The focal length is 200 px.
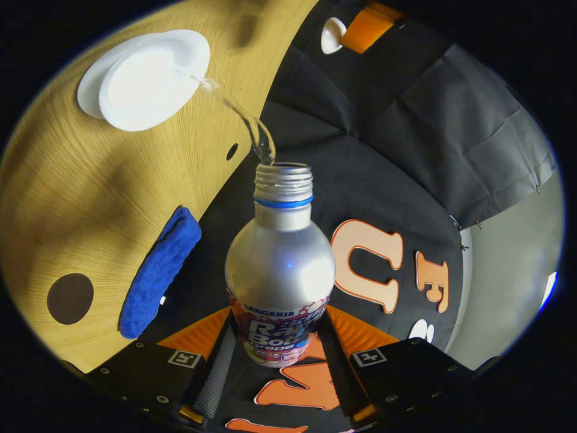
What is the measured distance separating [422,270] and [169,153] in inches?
33.48

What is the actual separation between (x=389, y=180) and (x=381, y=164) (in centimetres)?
7.3

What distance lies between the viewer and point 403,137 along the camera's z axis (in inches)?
23.08

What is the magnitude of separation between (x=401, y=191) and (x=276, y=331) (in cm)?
75.8

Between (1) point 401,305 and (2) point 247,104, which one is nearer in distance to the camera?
(2) point 247,104

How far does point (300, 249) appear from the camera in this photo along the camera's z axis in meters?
0.081

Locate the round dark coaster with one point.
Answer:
[70,299]

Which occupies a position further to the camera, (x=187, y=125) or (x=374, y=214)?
(x=374, y=214)

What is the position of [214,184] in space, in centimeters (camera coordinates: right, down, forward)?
(-18.7, -9.4, 45.9)

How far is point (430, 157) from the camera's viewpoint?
0.601 metres

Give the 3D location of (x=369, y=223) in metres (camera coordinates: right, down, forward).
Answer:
(0.270, 0.025, 0.596)

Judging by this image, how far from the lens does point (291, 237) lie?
82 mm

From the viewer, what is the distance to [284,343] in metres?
0.095

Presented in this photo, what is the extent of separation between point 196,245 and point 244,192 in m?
0.216

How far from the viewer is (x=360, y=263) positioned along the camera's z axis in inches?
20.29

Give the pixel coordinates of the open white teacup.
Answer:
[147,81]

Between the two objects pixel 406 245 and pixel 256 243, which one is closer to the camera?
pixel 256 243

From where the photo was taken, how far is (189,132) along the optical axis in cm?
22.6

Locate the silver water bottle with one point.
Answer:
(279, 264)

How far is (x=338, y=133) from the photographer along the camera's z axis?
24.35 inches
